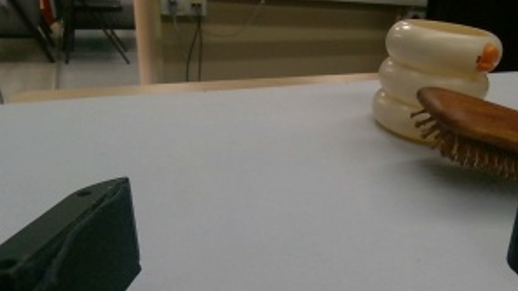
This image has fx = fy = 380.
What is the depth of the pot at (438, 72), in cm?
34.2
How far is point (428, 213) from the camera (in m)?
0.260
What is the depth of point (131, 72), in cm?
279.2
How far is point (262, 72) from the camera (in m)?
1.683
